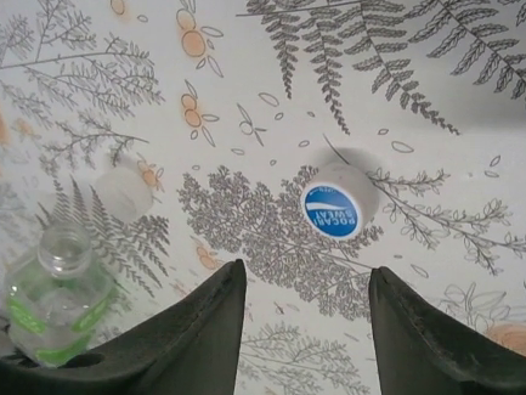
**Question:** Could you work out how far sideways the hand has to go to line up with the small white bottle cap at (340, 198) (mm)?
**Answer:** To be in line with the small white bottle cap at (340, 198), the fingertips should slide 13 millimetres to the right.

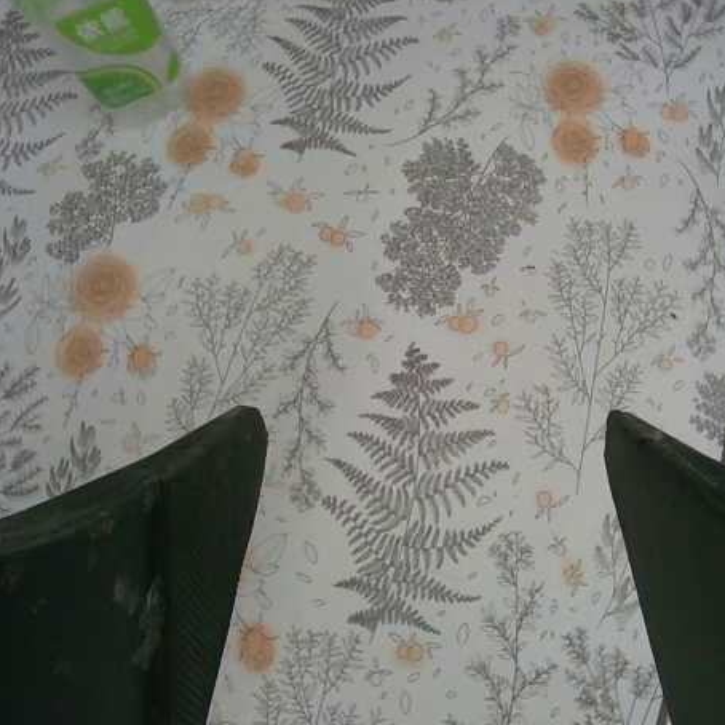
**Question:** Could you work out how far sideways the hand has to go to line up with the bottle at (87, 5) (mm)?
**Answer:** To be in line with the bottle at (87, 5), the fingertips should slide 181 millimetres to the left.

